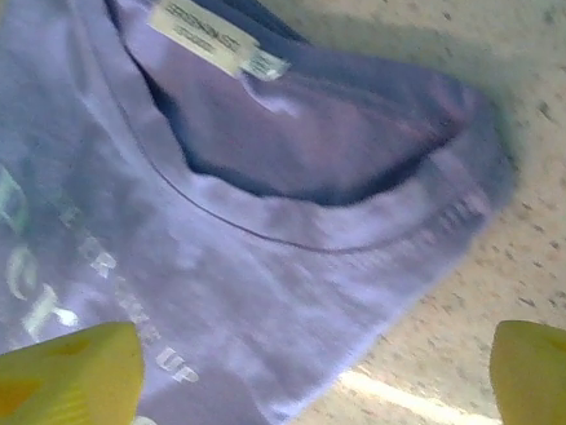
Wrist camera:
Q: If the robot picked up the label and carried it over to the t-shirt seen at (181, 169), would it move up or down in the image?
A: Down
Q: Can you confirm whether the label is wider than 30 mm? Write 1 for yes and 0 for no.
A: 0
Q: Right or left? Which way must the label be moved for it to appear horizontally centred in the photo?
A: Right
